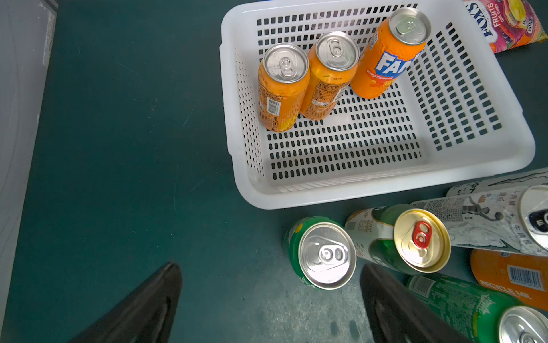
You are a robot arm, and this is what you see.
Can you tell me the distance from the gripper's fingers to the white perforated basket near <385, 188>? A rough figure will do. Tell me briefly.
That's about 6 inches.
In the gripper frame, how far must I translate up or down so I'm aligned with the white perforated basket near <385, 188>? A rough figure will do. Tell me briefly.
Shift 1 inch down.
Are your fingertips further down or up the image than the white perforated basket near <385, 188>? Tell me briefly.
In the image, the fingertips appear further down.
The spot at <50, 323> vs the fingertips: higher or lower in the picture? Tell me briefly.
In the picture, the spot at <50, 323> appears lower than the fingertips.
